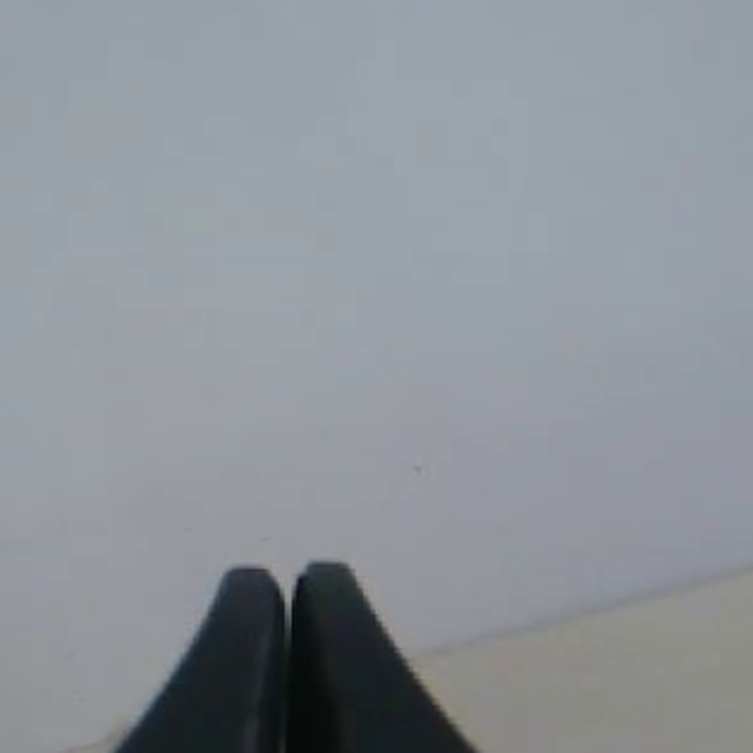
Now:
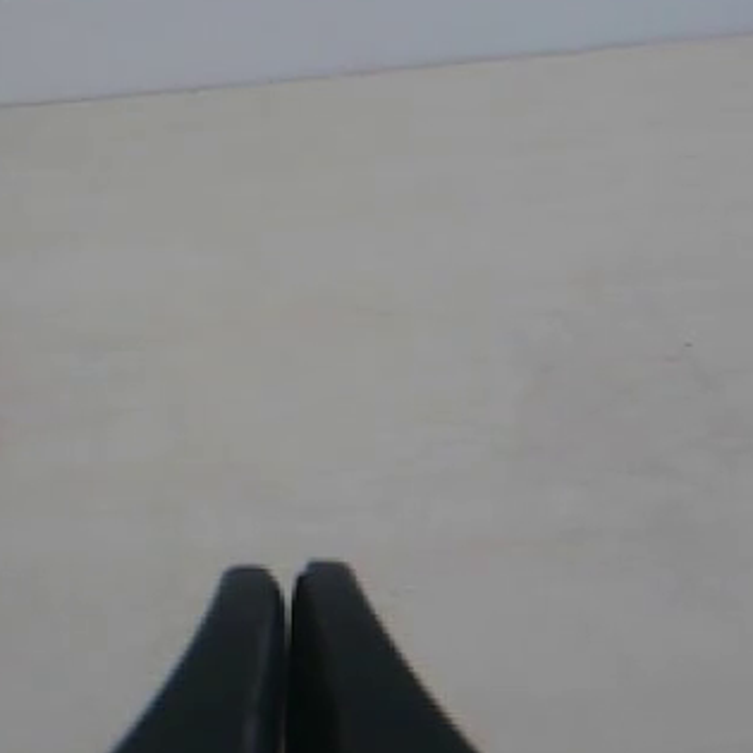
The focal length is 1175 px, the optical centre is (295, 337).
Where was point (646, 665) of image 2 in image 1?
out of view
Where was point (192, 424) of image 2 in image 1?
out of view
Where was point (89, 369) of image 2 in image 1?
out of view
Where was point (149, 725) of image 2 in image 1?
on the gripper
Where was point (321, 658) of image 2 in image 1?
on the gripper
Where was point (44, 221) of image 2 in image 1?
out of view
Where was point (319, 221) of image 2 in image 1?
out of view
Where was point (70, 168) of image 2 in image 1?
out of view
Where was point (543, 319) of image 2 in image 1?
out of view
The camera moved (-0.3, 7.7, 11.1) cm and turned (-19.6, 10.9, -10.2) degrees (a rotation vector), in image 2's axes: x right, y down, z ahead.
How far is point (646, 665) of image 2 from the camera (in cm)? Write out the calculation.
In image 1: out of view, so can't triangulate
Depth by eye ≈ 32.1 cm
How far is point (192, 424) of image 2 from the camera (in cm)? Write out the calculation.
In image 1: out of view, so can't triangulate
Depth by eye ≈ 42.0 cm
